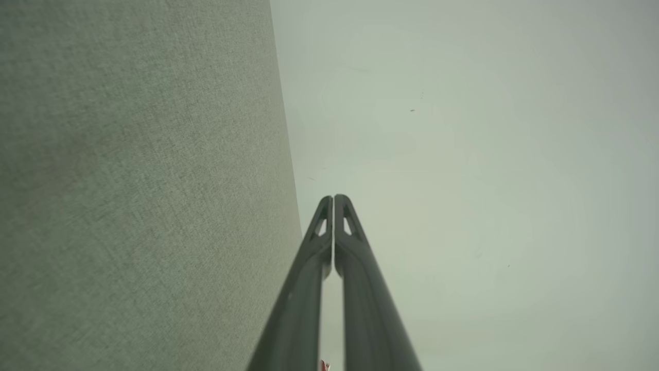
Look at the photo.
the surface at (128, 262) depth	14.9 centimetres
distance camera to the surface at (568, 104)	45.5 centimetres
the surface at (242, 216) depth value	30.6 centimetres
